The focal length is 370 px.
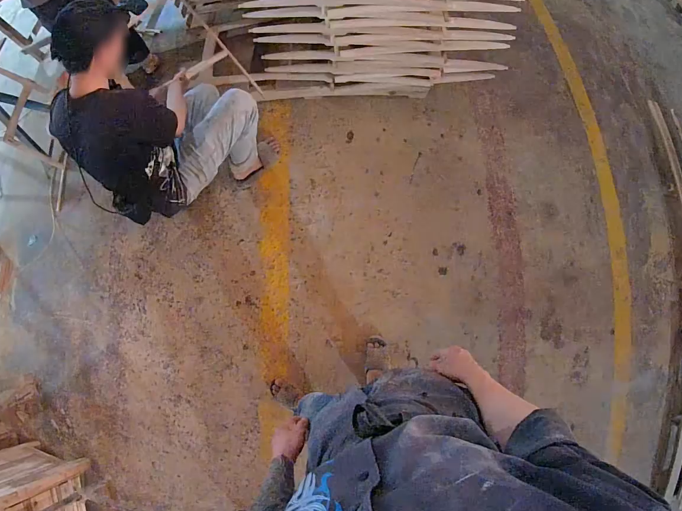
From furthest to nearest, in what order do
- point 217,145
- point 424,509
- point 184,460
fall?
point 184,460, point 217,145, point 424,509

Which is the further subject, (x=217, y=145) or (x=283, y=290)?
(x=283, y=290)

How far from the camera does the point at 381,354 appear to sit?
134.9 cm

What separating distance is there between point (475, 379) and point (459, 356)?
0.086 metres

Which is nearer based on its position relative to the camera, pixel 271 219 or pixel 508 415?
pixel 508 415

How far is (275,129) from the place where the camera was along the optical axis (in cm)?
156.1

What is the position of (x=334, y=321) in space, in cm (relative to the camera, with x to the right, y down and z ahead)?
(-2.4, 25.4, 139.5)

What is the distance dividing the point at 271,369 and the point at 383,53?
1.321 metres

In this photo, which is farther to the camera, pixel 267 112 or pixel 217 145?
pixel 267 112

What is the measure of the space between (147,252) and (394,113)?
1290 millimetres

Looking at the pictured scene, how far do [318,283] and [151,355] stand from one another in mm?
809

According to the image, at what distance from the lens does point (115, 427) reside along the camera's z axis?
133.2cm

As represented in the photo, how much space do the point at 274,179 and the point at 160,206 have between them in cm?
53.6

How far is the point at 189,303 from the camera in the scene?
1454 millimetres

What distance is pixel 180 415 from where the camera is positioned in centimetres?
135.1

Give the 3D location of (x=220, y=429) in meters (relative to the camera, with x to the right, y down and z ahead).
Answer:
(-0.484, 0.721, 1.321)

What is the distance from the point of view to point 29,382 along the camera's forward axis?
4.542ft

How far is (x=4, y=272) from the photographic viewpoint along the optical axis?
153.1cm

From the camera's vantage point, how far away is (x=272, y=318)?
1.412m

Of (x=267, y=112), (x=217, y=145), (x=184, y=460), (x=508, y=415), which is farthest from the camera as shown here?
(x=267, y=112)

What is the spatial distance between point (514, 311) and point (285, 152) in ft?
3.900

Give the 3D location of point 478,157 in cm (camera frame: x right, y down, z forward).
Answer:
(62.5, -43.9, 152.8)

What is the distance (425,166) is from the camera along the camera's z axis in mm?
1518
